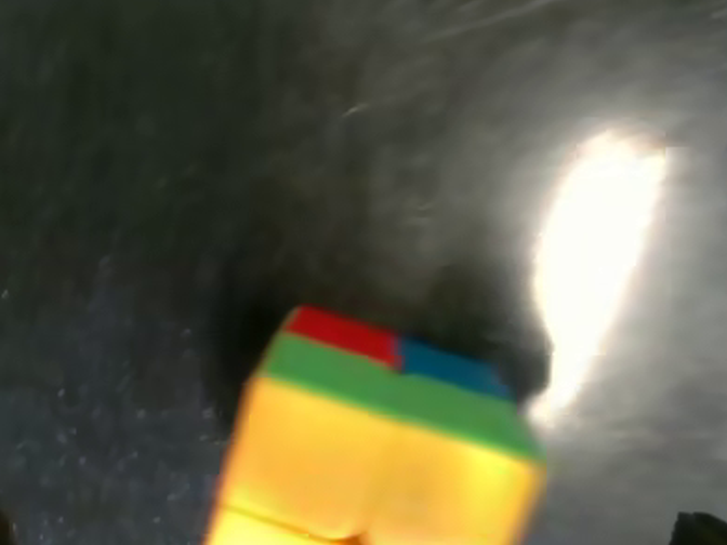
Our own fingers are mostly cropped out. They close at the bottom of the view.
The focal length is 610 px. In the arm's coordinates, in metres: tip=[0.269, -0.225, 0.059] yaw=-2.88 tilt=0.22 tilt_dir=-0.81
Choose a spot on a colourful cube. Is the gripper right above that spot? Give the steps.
Colourful cube: pixel (385, 471)
Going straight down, the gripper lands at: (311, 505)
Gap right in the picture ≈ 0.011 m
Gap up in the picture ≈ 0.007 m
Picture right, in the arm's axes = (cos(yaw), sin(yaw)) = (cos(-2.88), sin(-2.88)) = (-0.966, -0.259)
Picture up, in the arm's axes = (-sin(yaw), cos(yaw)) = (0.259, -0.966)
Move = gap right × picture right + gap up × picture up = 0.011 × (-0.966, -0.259) + 0.007 × (0.259, -0.966) = (-0.009, -0.010) m
Goal = tip + move = (0.269, -0.225) + (-0.009, -0.010) = (0.260, -0.235) m
Length of the move = √((-0.009)² + (-0.010)²) = 0.013 m
Lined up (within 0.02 m)? 0.013 < 0.02, so yes
